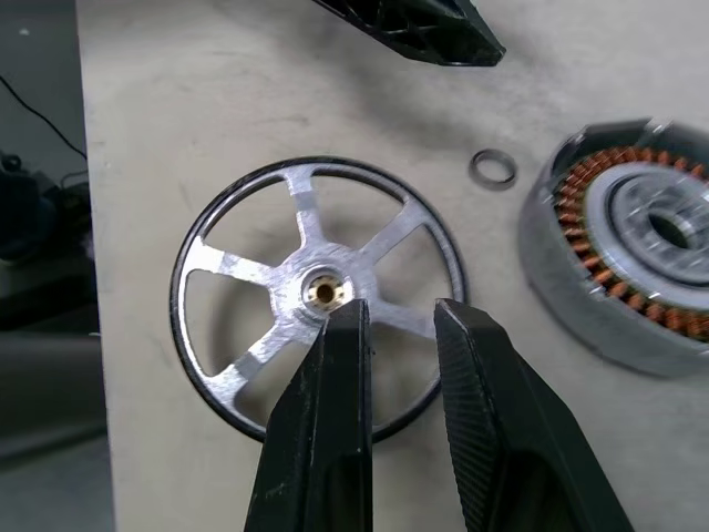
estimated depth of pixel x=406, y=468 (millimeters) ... 59
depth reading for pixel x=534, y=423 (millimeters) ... 49
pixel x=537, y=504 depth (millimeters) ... 45
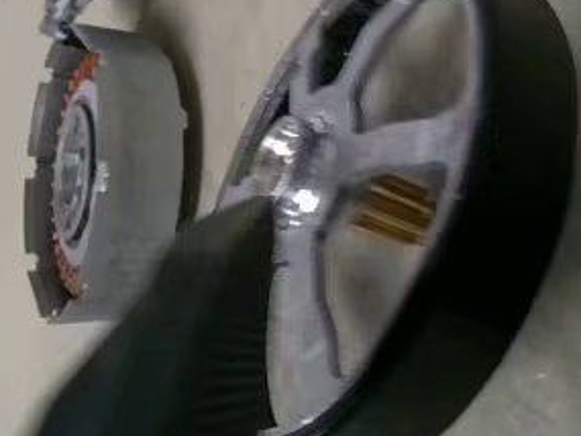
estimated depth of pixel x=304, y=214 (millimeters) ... 138
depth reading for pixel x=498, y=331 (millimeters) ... 103
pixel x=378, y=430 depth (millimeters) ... 110
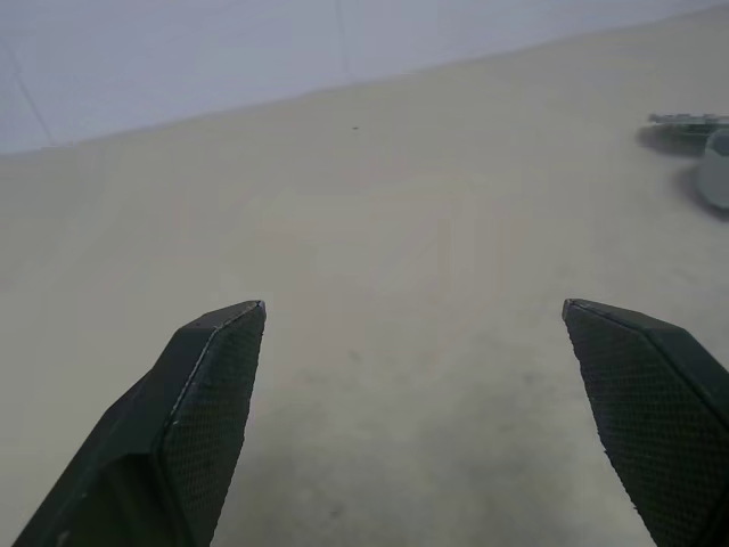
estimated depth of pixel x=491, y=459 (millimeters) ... 141
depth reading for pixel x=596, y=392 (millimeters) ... 89
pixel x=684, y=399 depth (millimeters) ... 63
